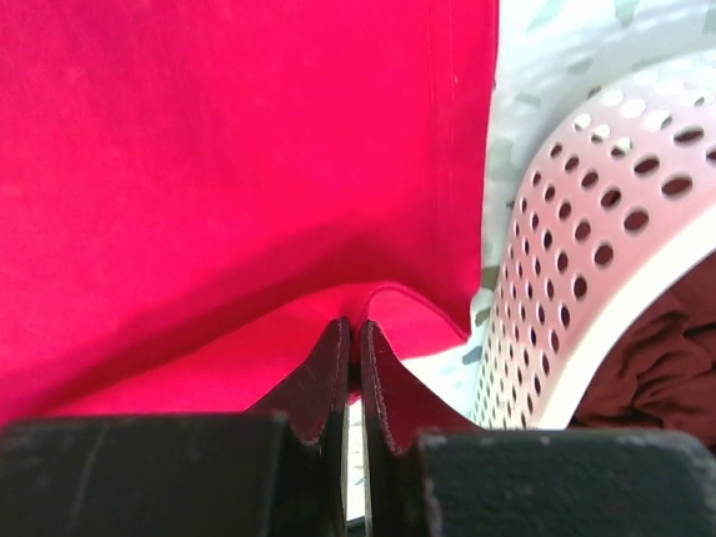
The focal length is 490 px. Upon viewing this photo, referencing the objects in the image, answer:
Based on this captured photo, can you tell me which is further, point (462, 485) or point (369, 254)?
point (369, 254)

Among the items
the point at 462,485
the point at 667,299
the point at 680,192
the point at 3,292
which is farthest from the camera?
the point at 667,299

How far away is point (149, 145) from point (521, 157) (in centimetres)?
13.3

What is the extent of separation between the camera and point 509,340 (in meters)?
0.200

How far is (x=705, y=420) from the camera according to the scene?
0.289 m

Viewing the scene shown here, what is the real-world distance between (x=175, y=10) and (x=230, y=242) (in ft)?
0.268

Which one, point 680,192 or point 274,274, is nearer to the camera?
point 680,192

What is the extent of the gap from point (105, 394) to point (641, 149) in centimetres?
22.6

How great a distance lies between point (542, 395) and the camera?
147mm

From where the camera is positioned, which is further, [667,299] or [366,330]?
[667,299]

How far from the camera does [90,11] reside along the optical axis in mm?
127

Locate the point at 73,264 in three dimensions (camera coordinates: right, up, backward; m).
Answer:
(-0.104, 0.002, -0.178)

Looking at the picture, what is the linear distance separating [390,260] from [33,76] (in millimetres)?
132

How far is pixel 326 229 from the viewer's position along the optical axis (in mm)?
189

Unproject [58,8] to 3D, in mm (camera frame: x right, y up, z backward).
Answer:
(-76, 66, -125)

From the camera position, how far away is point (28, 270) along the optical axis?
0.572 ft

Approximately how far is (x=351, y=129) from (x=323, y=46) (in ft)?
0.093

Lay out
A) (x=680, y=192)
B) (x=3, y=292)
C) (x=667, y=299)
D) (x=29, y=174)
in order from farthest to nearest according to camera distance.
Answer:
1. (x=667, y=299)
2. (x=3, y=292)
3. (x=29, y=174)
4. (x=680, y=192)

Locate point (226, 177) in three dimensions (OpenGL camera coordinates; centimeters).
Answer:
(-4.5, 3.1, -17.0)

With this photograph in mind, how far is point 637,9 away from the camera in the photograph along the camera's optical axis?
0.158 meters

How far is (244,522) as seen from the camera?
3.1cm

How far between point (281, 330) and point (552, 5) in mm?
152

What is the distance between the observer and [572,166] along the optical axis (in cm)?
15.6
